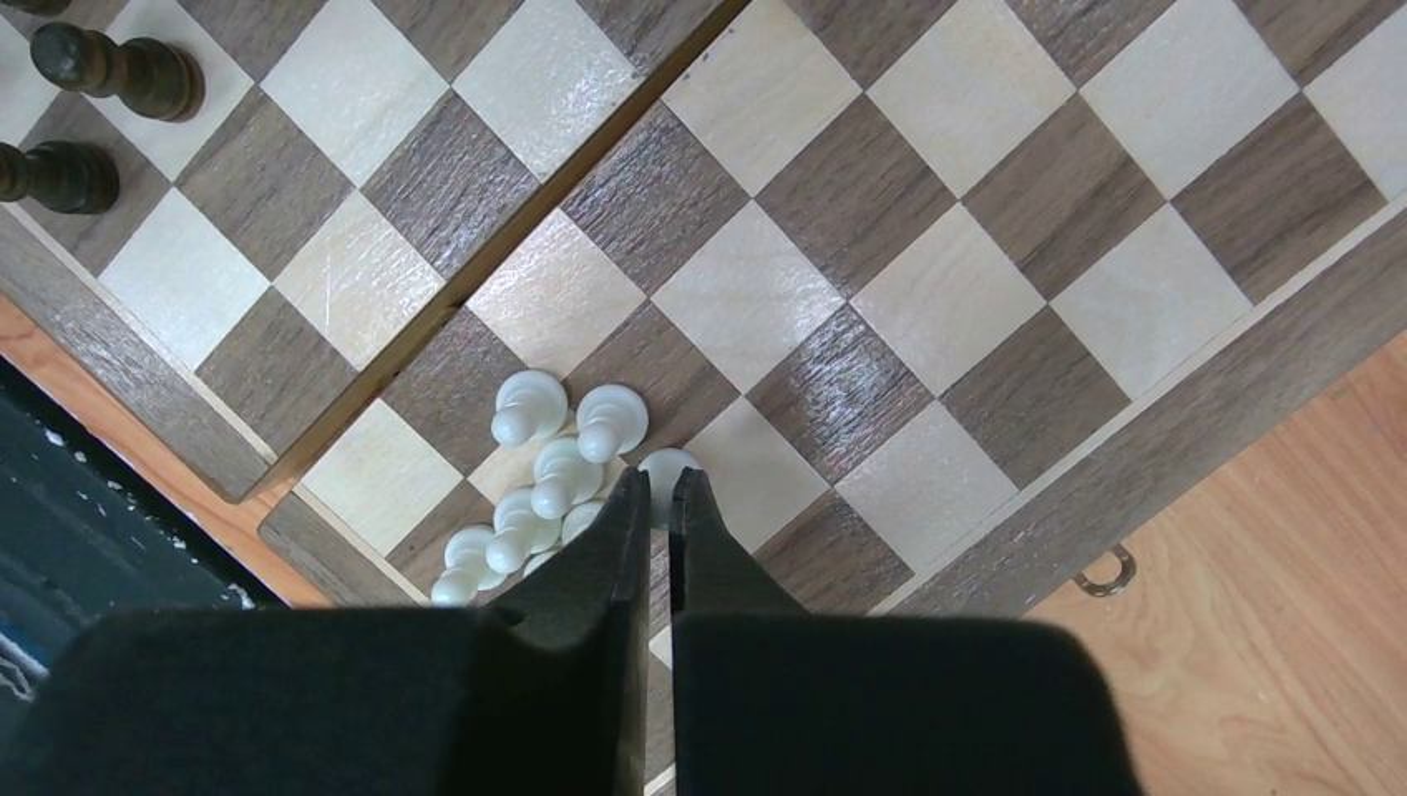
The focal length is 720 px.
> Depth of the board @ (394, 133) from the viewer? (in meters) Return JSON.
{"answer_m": 0.15}
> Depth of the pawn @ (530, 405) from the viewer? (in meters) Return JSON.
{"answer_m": 0.15}
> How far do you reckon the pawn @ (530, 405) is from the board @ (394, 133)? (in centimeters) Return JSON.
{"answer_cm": 6}
